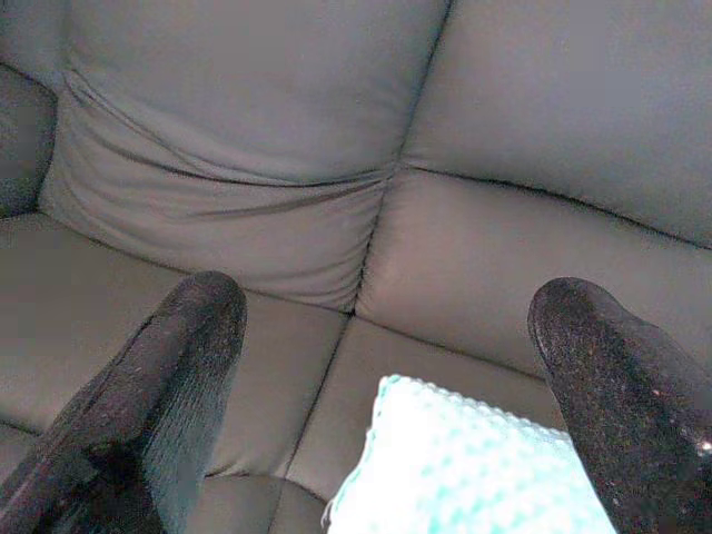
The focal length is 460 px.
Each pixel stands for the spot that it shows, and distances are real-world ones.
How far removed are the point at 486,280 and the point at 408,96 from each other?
27.7cm

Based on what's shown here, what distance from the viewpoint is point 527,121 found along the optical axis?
0.584 m

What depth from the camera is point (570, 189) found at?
61.9cm

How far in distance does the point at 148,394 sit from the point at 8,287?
63.1 centimetres

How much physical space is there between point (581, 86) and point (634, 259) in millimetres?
246

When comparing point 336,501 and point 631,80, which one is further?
point 631,80

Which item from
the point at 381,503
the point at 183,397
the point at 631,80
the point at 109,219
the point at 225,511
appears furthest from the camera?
the point at 109,219

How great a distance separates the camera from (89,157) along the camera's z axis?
64.2cm

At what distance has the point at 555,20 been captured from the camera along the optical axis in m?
0.547

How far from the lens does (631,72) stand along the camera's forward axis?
0.542 m

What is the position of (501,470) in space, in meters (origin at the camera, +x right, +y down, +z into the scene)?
(0.115, 0.166, 0.367)

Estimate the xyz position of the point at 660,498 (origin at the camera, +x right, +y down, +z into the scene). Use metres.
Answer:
(0.042, 0.032, 0.063)

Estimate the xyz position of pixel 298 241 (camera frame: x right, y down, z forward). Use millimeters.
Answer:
(-88, -35, 654)

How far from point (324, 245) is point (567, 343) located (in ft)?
1.918

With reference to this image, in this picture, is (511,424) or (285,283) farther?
(285,283)

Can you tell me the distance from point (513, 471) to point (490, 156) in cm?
40.9

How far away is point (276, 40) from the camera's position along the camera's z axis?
1.842 feet

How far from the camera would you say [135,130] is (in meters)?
0.620

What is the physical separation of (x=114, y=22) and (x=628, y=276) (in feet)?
2.504

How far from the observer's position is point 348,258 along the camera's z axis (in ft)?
2.214

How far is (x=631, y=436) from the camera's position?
0.067 metres

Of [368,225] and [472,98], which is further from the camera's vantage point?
[368,225]

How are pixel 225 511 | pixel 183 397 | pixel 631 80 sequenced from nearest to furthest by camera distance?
pixel 183 397 → pixel 225 511 → pixel 631 80
